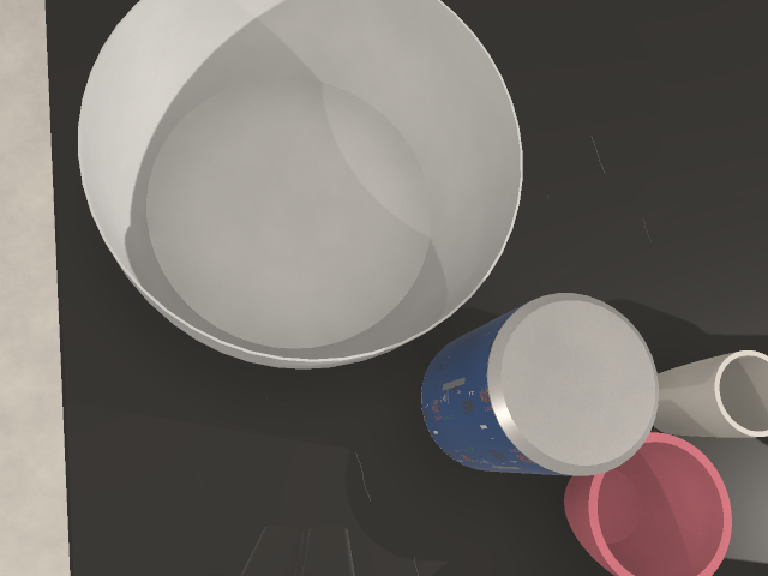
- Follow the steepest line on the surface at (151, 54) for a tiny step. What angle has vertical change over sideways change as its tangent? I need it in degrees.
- around 83°
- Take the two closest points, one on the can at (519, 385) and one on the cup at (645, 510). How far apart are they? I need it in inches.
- around 0.4 in
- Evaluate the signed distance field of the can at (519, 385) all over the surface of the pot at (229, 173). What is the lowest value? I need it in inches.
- around 0.6 in
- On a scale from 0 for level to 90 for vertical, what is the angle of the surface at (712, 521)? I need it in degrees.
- around 84°
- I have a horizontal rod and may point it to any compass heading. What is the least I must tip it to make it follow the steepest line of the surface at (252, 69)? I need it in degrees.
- around 64°
